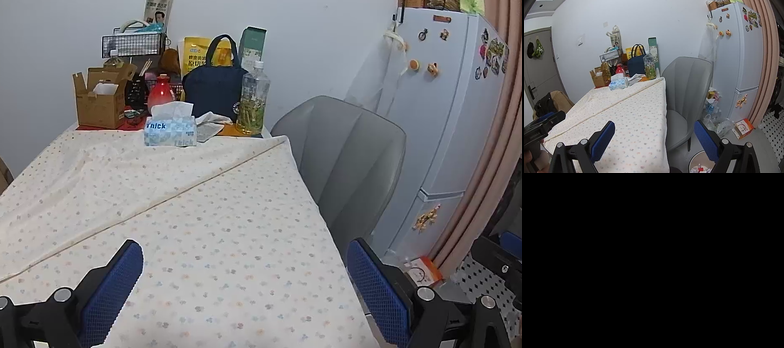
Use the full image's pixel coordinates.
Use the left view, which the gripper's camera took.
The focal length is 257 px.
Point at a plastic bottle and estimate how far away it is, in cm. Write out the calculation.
Location: (252, 103)
Opposite edges: (240, 99), (265, 103)
Size in pixels = sqrt((265 - 240)**2 + (103 - 99)**2) = 25 px
Physical size ~ 8.0 cm
Depth = focal length * physical size / size in pixels = 257 * 8.0 / 25 = 82.2 cm
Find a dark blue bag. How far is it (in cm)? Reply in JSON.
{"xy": [215, 86], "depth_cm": 80.2}
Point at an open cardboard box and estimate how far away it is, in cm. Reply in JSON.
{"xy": [100, 102], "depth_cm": 67.0}
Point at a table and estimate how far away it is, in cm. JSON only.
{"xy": [202, 235], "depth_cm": 39.4}
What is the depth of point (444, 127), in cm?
83.3
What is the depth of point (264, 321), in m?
0.275
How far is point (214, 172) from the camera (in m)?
0.555
